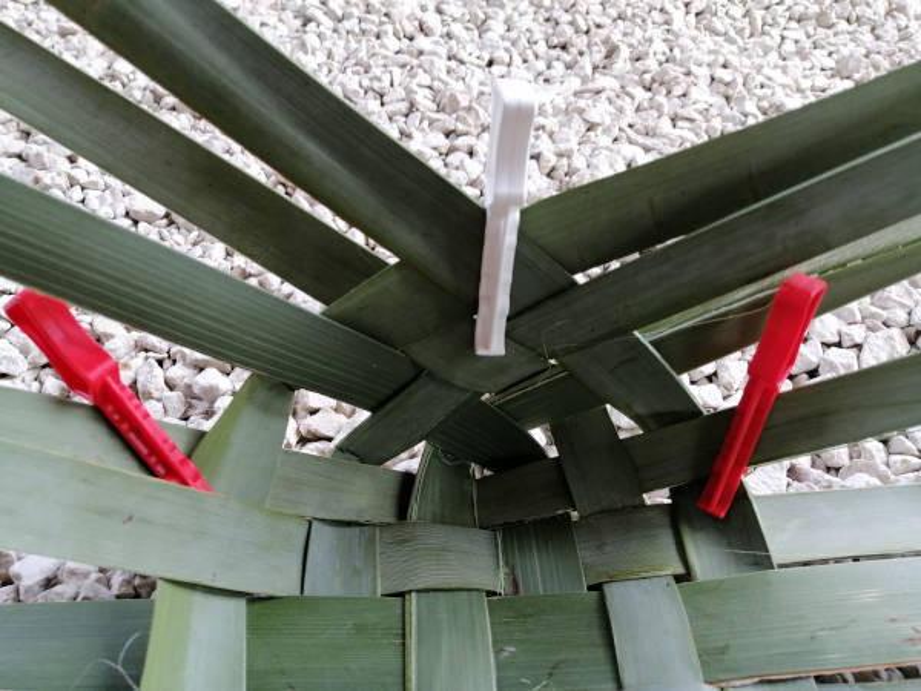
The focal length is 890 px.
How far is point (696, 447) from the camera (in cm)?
29.6
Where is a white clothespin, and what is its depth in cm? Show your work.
Location: (502, 206)
Endpoints: (487, 353), (514, 80)
Apparent size = √((514 − 487)² + (353 − 80)²) = 274 px
Actual size ≈ 7.1 cm
Distance = focal length × actual size ÷ apparent size = 890 × 7.1 ÷ 274 = 23.1 cm
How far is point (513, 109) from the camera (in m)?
0.211
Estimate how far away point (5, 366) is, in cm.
38.5
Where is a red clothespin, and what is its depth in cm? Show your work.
Location: (762, 387)
Endpoints: (713, 513), (808, 277)
Apparent size = √((808 − 713)² + (513 − 277)²) = 254 px
Actual size ≈ 7.8 cm
Distance = focal length × actual size ÷ apparent size = 890 × 7.8 ÷ 254 = 27.3 cm
